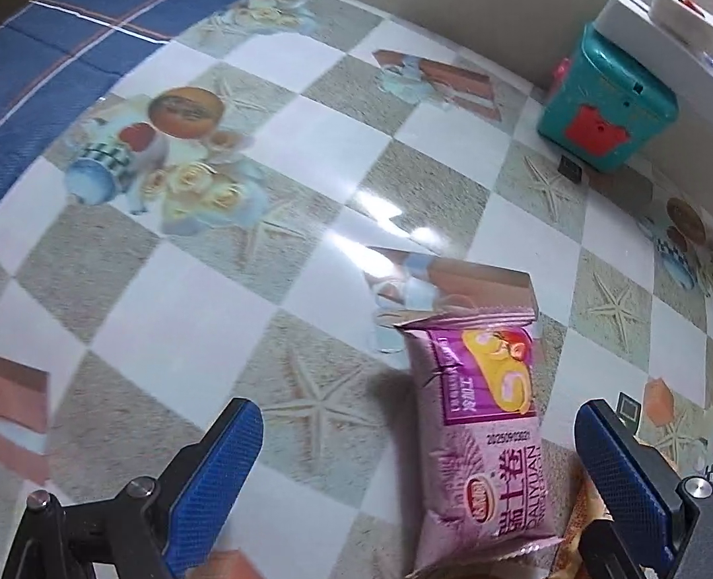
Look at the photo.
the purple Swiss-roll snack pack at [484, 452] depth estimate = 12.4 cm
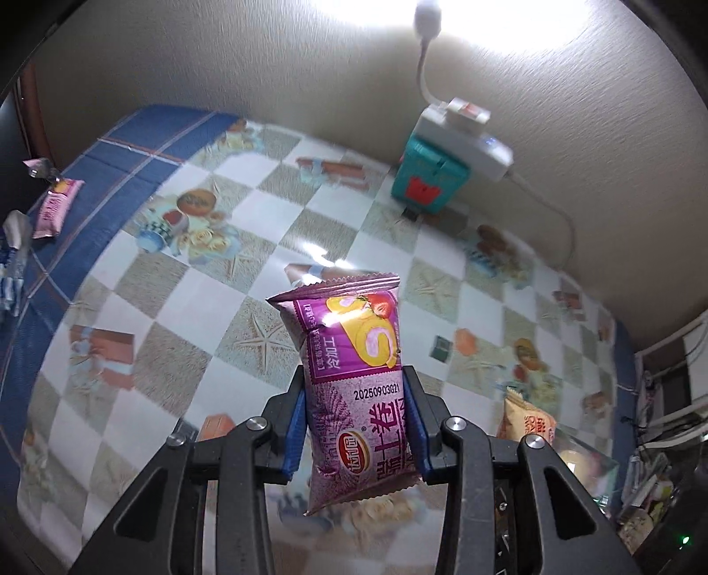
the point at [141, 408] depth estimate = 15.7 cm
